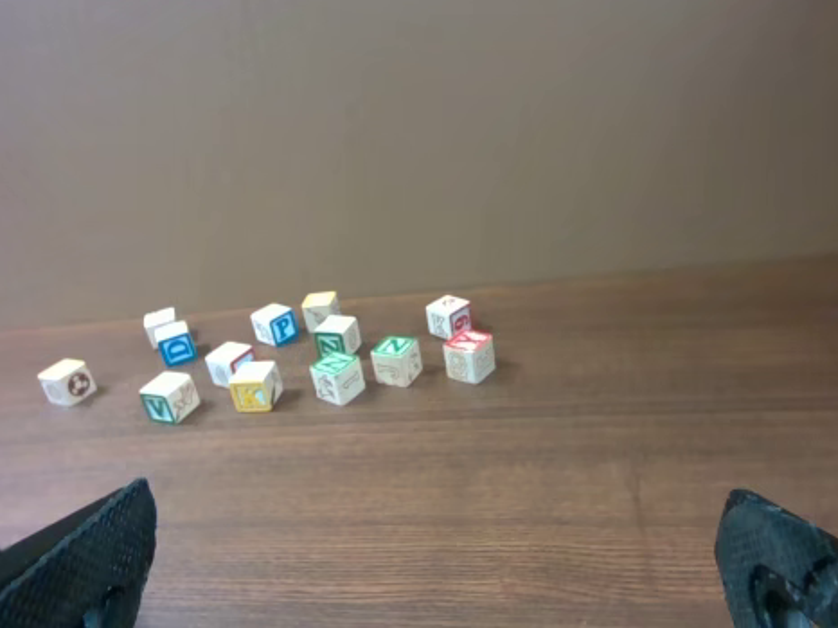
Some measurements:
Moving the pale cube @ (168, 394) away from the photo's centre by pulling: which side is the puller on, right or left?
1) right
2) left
2
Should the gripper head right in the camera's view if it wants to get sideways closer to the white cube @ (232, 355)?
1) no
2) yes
1
